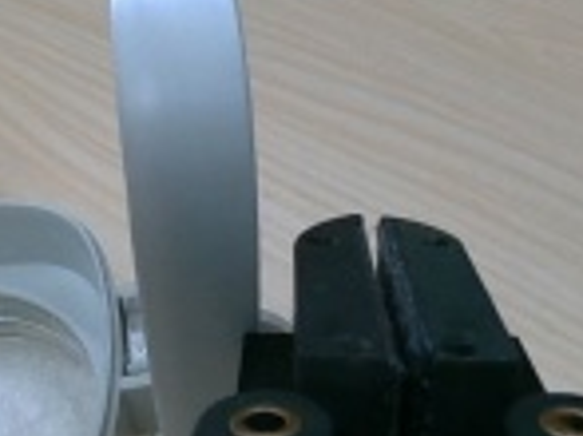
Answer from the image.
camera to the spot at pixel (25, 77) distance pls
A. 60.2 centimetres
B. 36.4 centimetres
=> B
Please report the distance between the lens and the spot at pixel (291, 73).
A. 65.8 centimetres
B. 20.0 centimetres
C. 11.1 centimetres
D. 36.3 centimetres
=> D
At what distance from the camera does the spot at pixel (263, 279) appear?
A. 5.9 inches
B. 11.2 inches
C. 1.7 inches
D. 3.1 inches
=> B
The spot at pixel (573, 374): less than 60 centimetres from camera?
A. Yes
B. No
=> A
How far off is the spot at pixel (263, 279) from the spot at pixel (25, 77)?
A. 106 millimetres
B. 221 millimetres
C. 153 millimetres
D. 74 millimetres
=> C
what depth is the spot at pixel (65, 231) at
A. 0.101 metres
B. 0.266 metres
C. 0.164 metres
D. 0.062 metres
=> C
